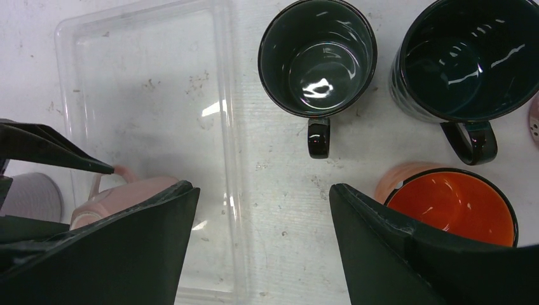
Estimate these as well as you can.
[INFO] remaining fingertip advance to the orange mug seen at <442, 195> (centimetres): 6
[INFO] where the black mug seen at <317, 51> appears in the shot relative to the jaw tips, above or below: above
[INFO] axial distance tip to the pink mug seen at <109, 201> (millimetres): 47
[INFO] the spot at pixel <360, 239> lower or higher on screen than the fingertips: lower
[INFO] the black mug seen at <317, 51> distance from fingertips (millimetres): 188
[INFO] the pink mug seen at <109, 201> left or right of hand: left
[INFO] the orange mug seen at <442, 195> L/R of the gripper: right
